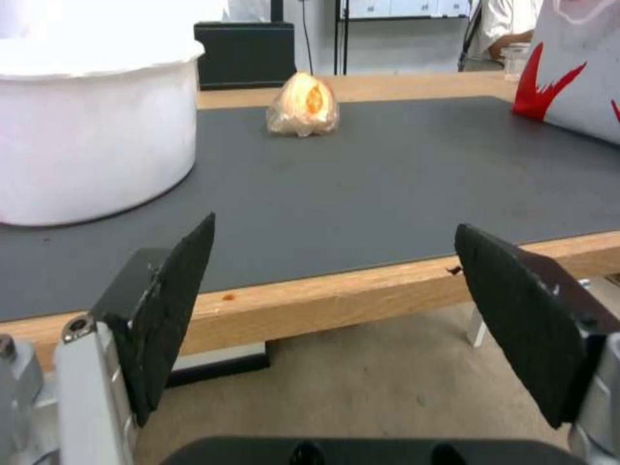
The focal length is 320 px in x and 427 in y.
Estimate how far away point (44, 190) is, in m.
0.25
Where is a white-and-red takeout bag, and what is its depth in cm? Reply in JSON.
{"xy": [575, 84], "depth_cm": 42.5}
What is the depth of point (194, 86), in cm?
31.2
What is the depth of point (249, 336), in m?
0.22
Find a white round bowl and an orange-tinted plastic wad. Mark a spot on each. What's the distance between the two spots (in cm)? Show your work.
White round bowl: pixel (90, 130), depth ≈ 24.2 cm
Orange-tinted plastic wad: pixel (303, 104), depth ≈ 42.2 cm
Offset in the image plane ≈ 17.7 cm
Depth offset = 42.2 − 24.2 = 18.0 cm
Straight-line distance = √(offset in the image plane² + depth offset²) = √(17.7² + 18.0²) = 25.2 cm
